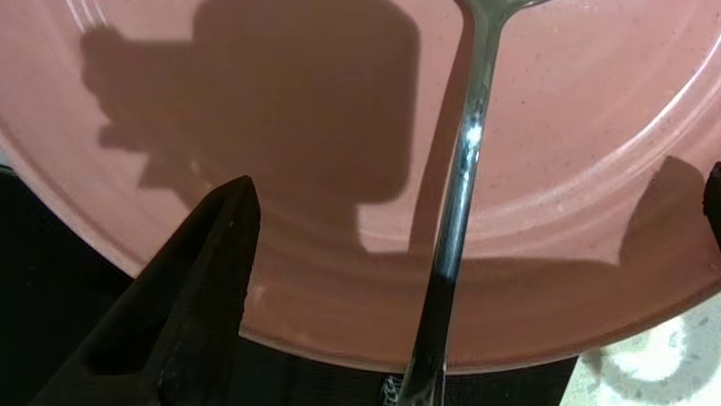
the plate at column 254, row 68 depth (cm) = 12.9
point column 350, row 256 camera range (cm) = 13.3
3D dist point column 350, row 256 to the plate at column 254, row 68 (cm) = 4.6
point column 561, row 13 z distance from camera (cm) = 12.0
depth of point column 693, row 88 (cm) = 11.6
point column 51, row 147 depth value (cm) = 12.2
